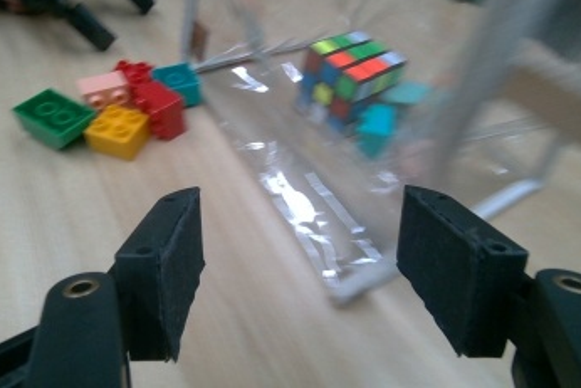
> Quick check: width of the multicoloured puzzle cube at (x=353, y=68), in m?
Just about 0.06 meters.
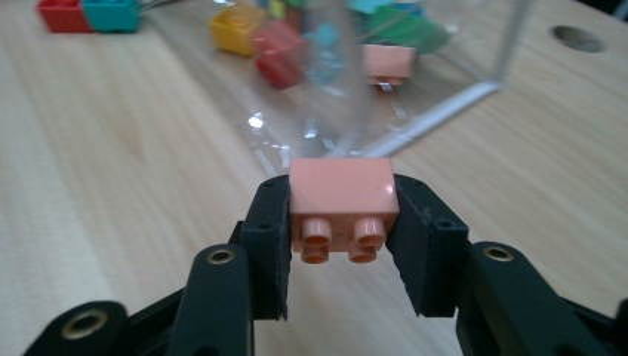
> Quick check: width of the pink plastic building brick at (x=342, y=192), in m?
Just about 0.03 meters.
